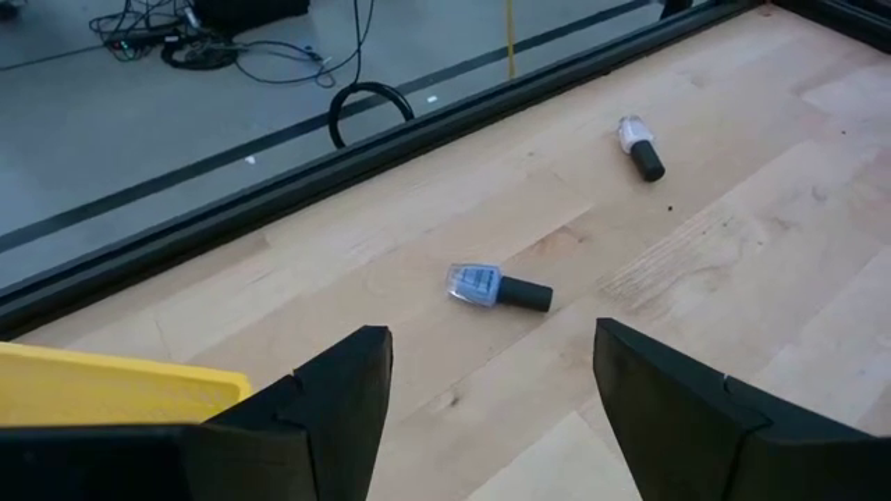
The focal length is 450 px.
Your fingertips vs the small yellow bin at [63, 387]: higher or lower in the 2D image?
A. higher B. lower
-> A
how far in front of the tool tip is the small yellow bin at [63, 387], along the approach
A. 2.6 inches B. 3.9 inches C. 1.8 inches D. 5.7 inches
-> A
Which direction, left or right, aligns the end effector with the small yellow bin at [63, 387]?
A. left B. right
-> A
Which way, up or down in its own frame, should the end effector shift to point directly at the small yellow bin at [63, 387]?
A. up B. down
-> B
